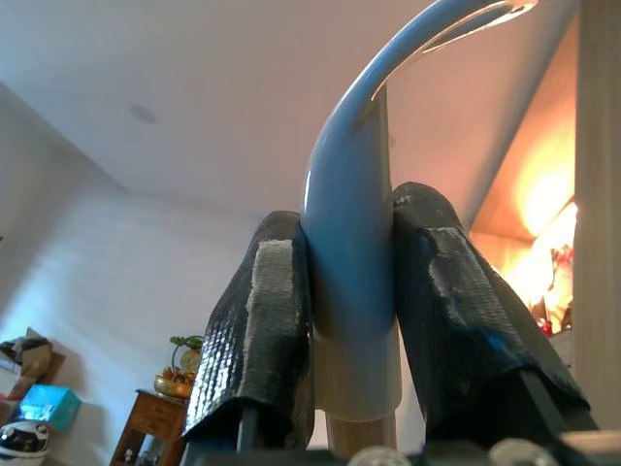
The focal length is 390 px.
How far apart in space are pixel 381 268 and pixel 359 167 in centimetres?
2.2

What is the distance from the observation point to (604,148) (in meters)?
0.835

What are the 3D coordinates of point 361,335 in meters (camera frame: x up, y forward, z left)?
(-0.024, 0.086, -0.011)

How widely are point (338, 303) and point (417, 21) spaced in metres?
0.056

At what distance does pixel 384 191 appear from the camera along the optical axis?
0.080m

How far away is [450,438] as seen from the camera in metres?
0.094

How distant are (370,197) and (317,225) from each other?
0.040ft

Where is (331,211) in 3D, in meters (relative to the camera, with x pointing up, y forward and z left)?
(0.003, 0.079, -0.004)

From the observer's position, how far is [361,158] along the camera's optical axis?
7.6 centimetres

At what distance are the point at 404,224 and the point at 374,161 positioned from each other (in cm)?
1.4

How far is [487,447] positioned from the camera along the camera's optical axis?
9.3 centimetres

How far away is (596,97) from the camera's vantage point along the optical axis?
2.875ft

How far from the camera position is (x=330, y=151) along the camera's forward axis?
0.251 ft

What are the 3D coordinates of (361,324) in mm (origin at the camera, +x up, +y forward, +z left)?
(-22, 85, -11)

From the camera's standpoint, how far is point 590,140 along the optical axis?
34.80 inches

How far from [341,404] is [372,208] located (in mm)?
48

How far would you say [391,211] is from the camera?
0.271 feet
